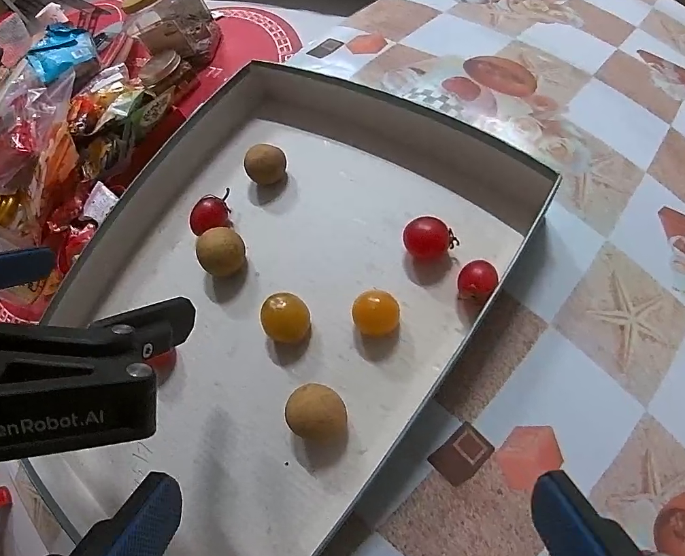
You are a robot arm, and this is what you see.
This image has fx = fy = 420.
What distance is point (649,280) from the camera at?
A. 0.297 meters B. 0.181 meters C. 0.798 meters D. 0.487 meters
B
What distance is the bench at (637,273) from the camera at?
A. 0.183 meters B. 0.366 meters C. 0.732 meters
A
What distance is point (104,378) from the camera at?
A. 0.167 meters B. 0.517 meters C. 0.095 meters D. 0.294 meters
C
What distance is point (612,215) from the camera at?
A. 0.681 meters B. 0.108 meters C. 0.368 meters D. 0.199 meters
D
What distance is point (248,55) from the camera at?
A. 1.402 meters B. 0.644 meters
B
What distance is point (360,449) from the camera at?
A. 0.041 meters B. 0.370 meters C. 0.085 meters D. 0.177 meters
D
